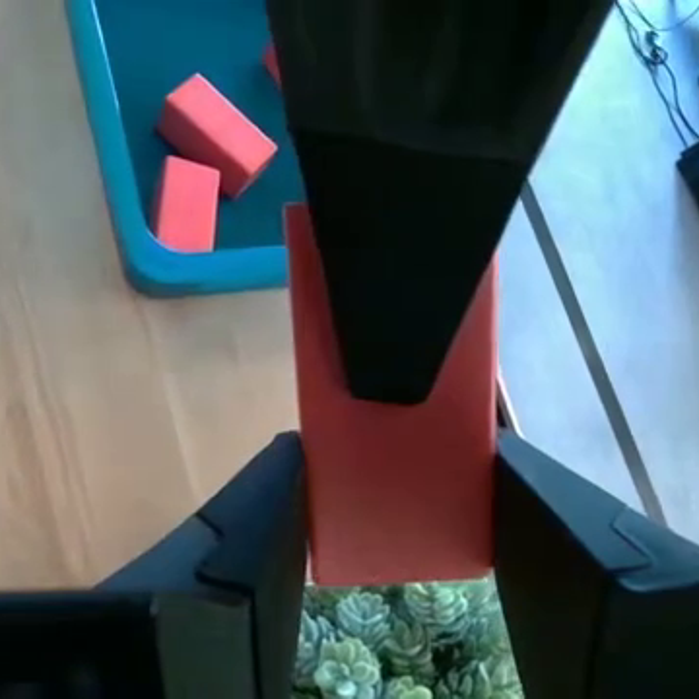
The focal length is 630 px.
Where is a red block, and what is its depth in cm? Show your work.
Pixel: (206, 127)
Opposite edges: (170, 95), (257, 176)
Span in pixels = √((257 − 170)² + (176 − 95)²) = 119 px
True span ≈ 6.2 cm
Depth = focal length × true span ÷ span in pixels = 630 × 6.2 ÷ 119 = 32.8 cm
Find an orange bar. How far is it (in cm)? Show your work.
Pixel: (185, 212)
Opposite edges: (156, 202), (216, 207)
Span in pixels = √((216 − 156)² + (207 − 202)²) = 60 px
True span ≈ 3.1 cm
Depth = focal length × true span ÷ span in pixels = 630 × 3.1 ÷ 60 = 32.5 cm
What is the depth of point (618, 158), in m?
2.328
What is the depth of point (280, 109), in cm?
41.9
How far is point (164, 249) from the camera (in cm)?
28.2
